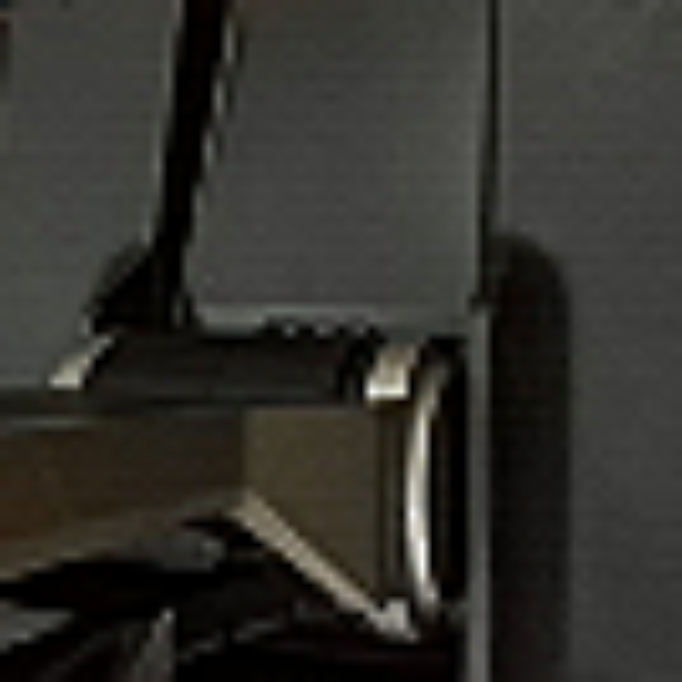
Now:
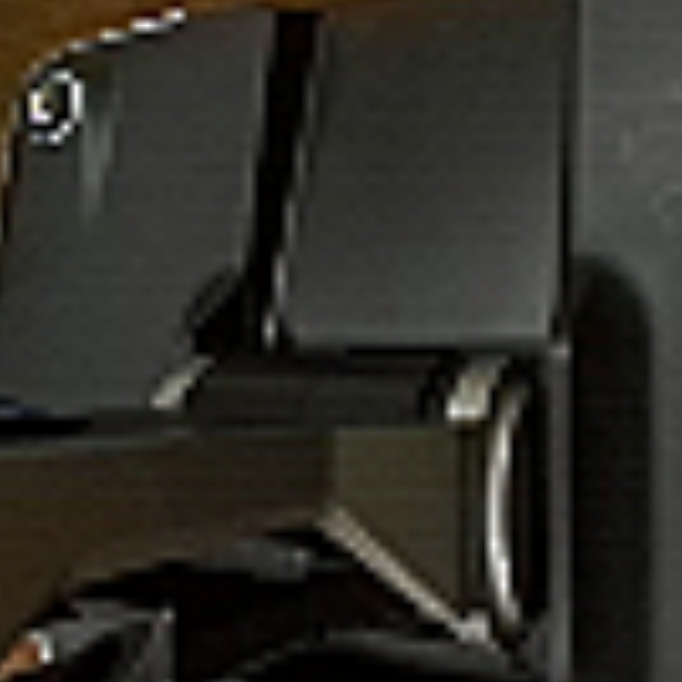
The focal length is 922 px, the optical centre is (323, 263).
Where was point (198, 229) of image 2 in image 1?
[103, 199]
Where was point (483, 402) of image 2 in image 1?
[402, 382]
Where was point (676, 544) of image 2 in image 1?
[594, 526]
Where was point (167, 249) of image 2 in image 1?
[70, 221]
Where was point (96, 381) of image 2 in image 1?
out of view
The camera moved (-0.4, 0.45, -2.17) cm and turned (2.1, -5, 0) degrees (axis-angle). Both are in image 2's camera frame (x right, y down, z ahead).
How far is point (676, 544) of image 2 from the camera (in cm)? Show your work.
In image 1: (594, 526)
Lens distortion: small
Corrected for the turn = (594, 526) rotated by (-2.1, 5, 0) degrees = (688, 572)
Parallax in y = 572 - 544 = 28 px
Pixels from centre = 572 - 263 = 309 px
Depth = (focal length * move down - pixels from centre * move ahead) / parallax = (922 * 0.45 - 309 * (-2.17)) / 28 = (414.9 - (-670.53)) / 28 = 1085.43 / 28 = 38.8 cm
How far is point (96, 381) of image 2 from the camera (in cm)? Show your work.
In image 1: out of view, so can't triangulate
Depth by eye: about 58.4 cm
